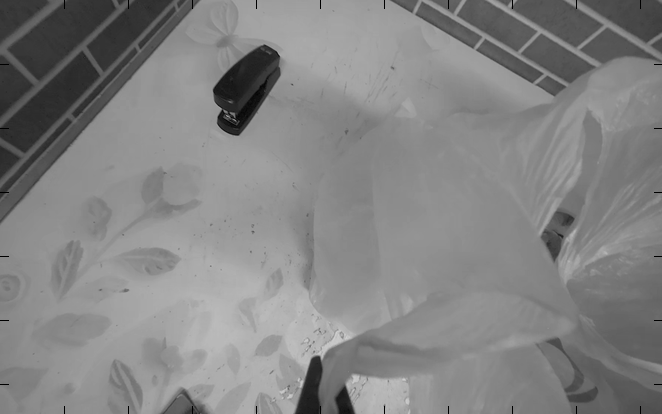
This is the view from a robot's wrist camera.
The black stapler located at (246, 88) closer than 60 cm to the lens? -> yes
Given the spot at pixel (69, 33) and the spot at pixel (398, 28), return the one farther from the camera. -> spot at pixel (398, 28)
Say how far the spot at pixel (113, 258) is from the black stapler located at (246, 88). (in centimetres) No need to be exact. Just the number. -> 20
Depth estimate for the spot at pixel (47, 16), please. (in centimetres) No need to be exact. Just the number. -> 25
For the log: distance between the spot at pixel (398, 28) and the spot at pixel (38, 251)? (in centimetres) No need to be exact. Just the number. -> 53
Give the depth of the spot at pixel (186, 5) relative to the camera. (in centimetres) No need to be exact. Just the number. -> 34
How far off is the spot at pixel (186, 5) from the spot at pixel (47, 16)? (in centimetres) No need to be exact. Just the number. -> 15
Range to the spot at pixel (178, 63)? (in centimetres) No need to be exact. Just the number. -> 31
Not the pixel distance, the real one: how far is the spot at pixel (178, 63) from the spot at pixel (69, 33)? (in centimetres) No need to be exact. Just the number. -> 10
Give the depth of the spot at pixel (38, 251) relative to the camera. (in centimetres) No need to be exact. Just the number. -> 21
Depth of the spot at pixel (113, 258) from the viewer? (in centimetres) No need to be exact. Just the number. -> 23
